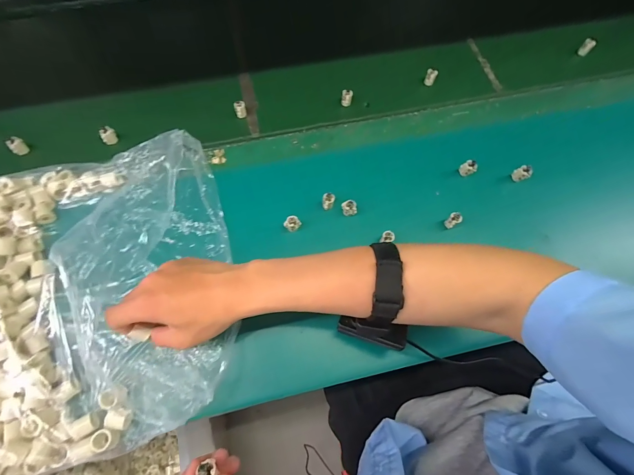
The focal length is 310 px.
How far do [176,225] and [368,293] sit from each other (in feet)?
0.901

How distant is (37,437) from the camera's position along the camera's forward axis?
28.4cm

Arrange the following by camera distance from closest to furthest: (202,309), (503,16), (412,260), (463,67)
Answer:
(412,260), (202,309), (463,67), (503,16)

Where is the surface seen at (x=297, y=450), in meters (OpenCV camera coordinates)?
(-0.060, 0.639, 0.929)

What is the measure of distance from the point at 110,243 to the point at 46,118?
0.241m

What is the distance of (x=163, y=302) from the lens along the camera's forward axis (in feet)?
0.919

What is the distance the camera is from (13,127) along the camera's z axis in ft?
1.503

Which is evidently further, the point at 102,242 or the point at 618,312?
the point at 102,242

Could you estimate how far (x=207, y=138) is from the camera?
55.7cm

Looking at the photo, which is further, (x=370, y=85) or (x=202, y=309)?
(x=370, y=85)

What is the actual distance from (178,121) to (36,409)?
1.421 feet

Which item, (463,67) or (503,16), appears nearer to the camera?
(463,67)

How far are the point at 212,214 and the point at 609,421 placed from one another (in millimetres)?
407

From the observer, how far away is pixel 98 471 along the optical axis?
636 millimetres

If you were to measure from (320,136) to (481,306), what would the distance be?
33.0 cm

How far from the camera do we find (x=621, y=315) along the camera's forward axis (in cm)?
18.5

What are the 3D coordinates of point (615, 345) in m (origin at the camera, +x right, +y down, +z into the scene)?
(0.173, 0.062, 0.179)

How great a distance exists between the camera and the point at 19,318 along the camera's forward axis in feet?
1.139

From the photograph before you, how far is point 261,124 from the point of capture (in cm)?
81.5

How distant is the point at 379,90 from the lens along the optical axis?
76.9 cm

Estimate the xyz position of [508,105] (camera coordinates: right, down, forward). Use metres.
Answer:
(0.311, -0.214, 0.501)

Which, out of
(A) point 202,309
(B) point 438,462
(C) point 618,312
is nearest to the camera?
(C) point 618,312

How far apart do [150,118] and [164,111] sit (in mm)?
25
